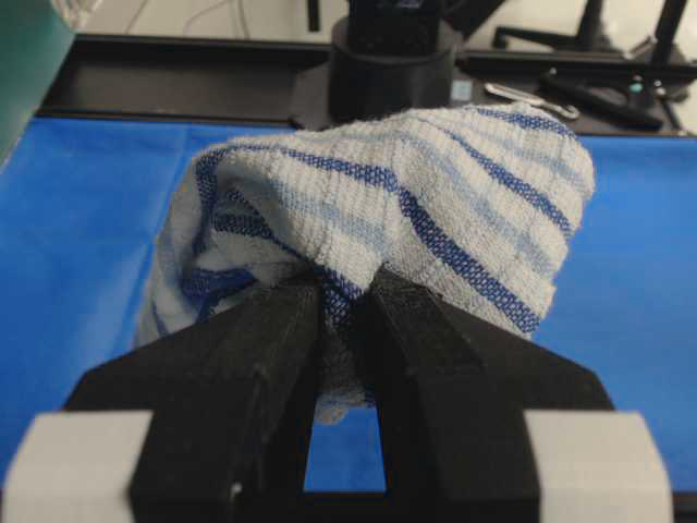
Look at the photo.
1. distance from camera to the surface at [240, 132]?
Approximately 72.6 centimeters
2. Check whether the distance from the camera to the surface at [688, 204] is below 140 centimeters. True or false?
True
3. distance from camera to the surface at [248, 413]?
Approximately 8.0 centimeters
